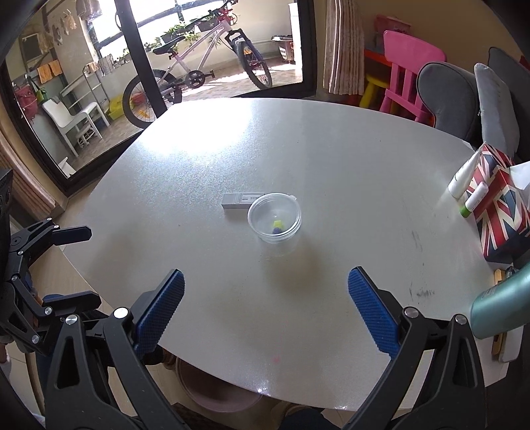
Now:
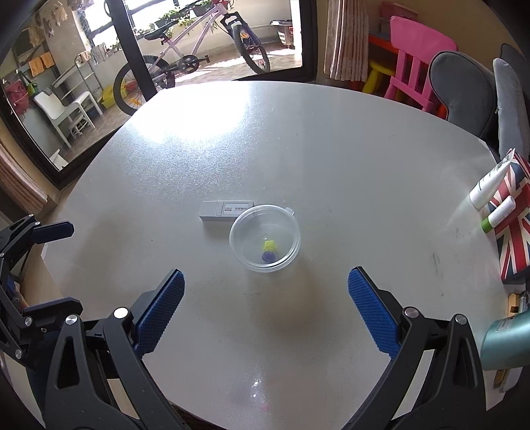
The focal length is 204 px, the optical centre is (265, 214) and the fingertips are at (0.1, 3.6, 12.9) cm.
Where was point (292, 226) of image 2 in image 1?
[295, 207]
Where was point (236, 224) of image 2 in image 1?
[252, 207]
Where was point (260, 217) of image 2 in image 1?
[271, 202]
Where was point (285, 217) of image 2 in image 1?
[290, 201]
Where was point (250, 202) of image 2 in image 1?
[262, 193]
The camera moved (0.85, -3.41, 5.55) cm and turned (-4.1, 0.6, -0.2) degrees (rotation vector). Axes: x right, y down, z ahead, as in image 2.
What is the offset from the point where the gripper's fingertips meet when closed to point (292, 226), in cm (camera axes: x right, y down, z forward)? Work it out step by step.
In image 1: (295, 207)
Lens distortion: small
Without the rotation = (295, 207) rotated by (4.1, -0.6, 0.2) degrees = (293, 192)
Disparity in y = 192 − 226 = -34 px
Pixels from centre = 192 − 214 = -22 px
Depth = (focal length × move down − pixels from centre × move ahead) ÷ disparity = (204 × (-3.41) − (-22) × 5.55) ÷ (-34) = (-695.64 − (-122.1)) ÷ (-34) = -573.54 ÷ (-34) = 16.9 cm
Right of the camera = (x − centre x) × depth ÷ focal length = (292 − 265) × 16.9 ÷ 204 = 2.2 cm
Down from the camera = (y − centre y) × depth ÷ focal length = (226 − 214) × 16.9 ÷ 204 = 1.0 cm
Offset = (right, down, depth) − fingertips = (2.2, 1.0, 16.9) − (0.1, 3.6, 12.9) = (2.1, -2.6, 4.0) cm
If I closed now, would that point be between the fingertips? no
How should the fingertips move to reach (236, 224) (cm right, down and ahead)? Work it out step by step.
In image 1: (252, 207)
Lens distortion: small
Without the rotation = (252, 207) rotated by (4.1, -0.6, 0.2) degrees = (250, 192)
Disparity in y = 192 − 224 = -32 px
Pixels from centre = 192 − 214 = -22 px
Depth = (focal length × move down − pixels from centre × move ahead) ÷ disparity = (204 × (-3.41) − (-22) × 5.55) ÷ (-32) = (-695.64 − (-122.1)) ÷ (-32) = -573.54 ÷ (-32) = 17.9 cm
Right of the camera = (x − centre x) × depth ÷ focal length = (236 − 265) × 17.9 ÷ 204 = -2.5 cm
Down from the camera = (y − centre y) × depth ÷ focal length = (224 − 214) × 17.9 ÷ 204 = 0.9 cm
Offset = (right, down, depth) − fingertips = (-2.5, 0.9, 17.9) − (0.1, 3.6, 12.9) = (-2.6, -2.7, 5.0) cm
If I closed now, would that point be between the fingertips? no
